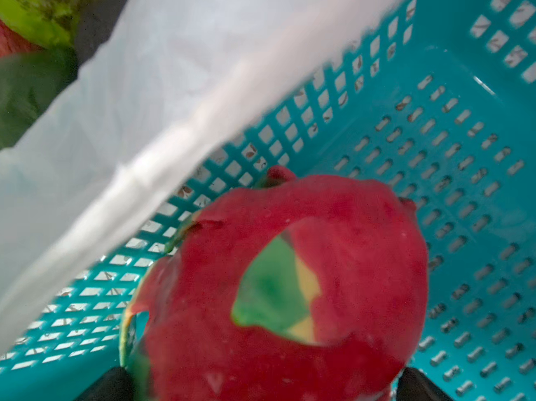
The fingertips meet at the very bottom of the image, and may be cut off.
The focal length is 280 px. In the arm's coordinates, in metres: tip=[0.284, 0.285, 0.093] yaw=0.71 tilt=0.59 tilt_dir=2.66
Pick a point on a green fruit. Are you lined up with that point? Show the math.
Green fruit: pixel (13, 24)
Spot straight below the gripper: (261, 383)
Offset right in the image ~ -0.146 m
Offset up in the image ~ 0.160 m
Image right, in the arm's axes = (cos(yaw), sin(yaw)) = (cos(0.71), sin(0.71)) = (0.758, 0.652)
Image up, in the arm's axes = (-sin(yaw), cos(yaw)) = (-0.652, 0.758)
Move = offset right * image right + offset up * image up = -0.146 * (0.758, 0.652) + 0.160 * (-0.652, 0.758) = (-0.215, 0.026) m
Target = tip + move = (0.284, 0.285) + (-0.215, 0.026) = (0.069, 0.311) m
Distance to move = sqrt((-0.215)**2 + 0.026**2) = 0.217 m
Lined up (within 0.02 m)? 0.217 >= 0.02, so no
